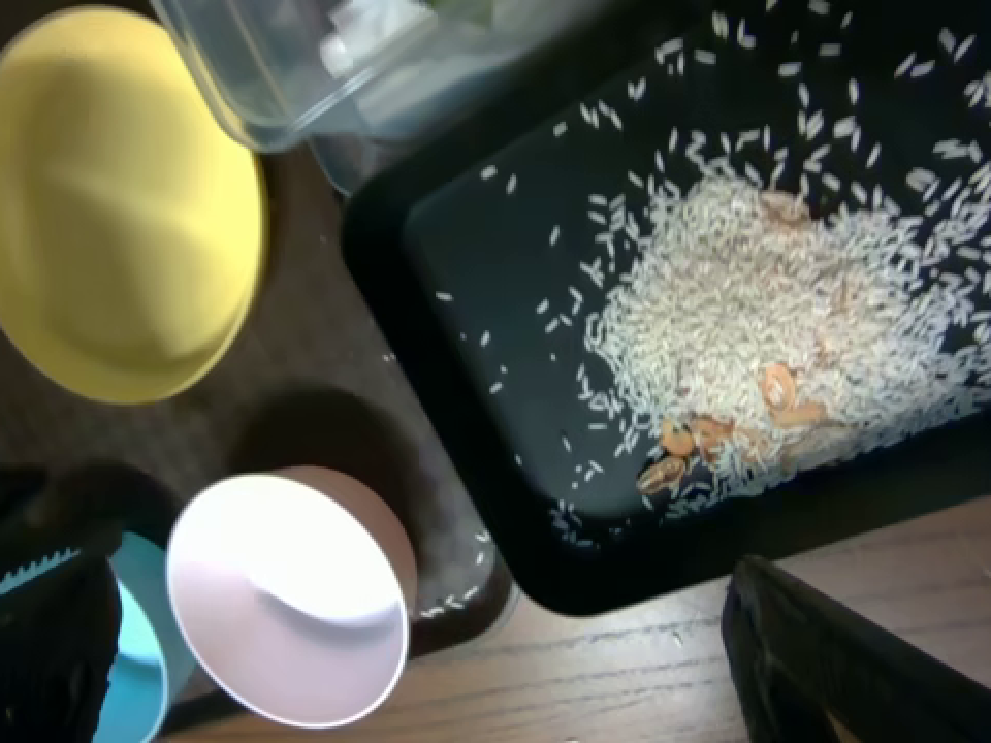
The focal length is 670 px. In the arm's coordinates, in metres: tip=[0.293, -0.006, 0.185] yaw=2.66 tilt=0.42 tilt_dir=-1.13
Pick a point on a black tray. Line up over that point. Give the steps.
Black tray: pixel (430, 238)
Spot straight below the gripper: (576, 373)
Offset right in the picture ≈ -0.065 m
Offset up in the picture ≈ 0.055 m
Picture right, in the arm's axes = (cos(yaw), sin(yaw)) = (cos(2.66), sin(2.66)) = (-0.886, 0.463)
Picture up, in the arm's axes = (-sin(yaw), cos(yaw)) = (-0.463, -0.886)
Move = offset right × picture right + offset up × picture up = -0.065 × (-0.886, 0.463) + 0.055 × (-0.463, -0.886) = (0.032, -0.079) m
New position = tip + move = (0.293, -0.006) + (0.032, -0.079) = (0.325, -0.085) m
Length of the move = √(0.032² + (-0.079)²) = 0.085 m
Lined up before moving (within 0.02 m)? 0.085 ≥ 0.02, so no
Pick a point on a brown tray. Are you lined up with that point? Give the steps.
Brown tray: pixel (306, 401)
Spot straight below the gripper: (576, 373)
Offset right in the picture ≈ -0.127 m
Offset up in the picture ≈ -0.022 m
Picture right, in the arm's axes = (cos(yaw), sin(yaw)) = (cos(2.66), sin(2.66)) = (-0.886, 0.463)
Picture up, in the arm's axes = (-sin(yaw), cos(yaw)) = (-0.463, -0.886)
Move = offset right × picture right + offset up × picture up = -0.127 × (-0.886, 0.463) + (-0.022) × (-0.463, -0.886) = (0.123, -0.039) m
New position = tip + move = (0.293, -0.006) + (0.123, -0.039) = (0.416, -0.045) m
Length of the move = √(0.123² + (-0.039)²) = 0.129 m
Lined up (within 0.02 m)? 0.129 ≥ 0.02, so no
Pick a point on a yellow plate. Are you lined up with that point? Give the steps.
Yellow plate: pixel (114, 209)
Spot straight below the gripper: (576, 373)
Offset right in the picture ≈ -0.233 m
Offset up in the picture ≈ 0.071 m
Picture right, in the arm's axes = (cos(yaw), sin(yaw)) = (cos(2.66), sin(2.66)) = (-0.886, 0.463)
Picture up, in the arm's axes = (-sin(yaw), cos(yaw)) = (-0.463, -0.886)
Move = offset right × picture right + offset up × picture up = -0.233 × (-0.886, 0.463) + 0.071 × (-0.463, -0.886) = (0.174, -0.171) m
New position = tip + move = (0.293, -0.006) + (0.174, -0.171) = (0.467, -0.177) m
Length of the move = √(0.174² + (-0.171)²) = 0.244 m
Lined up (within 0.02 m)? 0.244 ≥ 0.02, so no
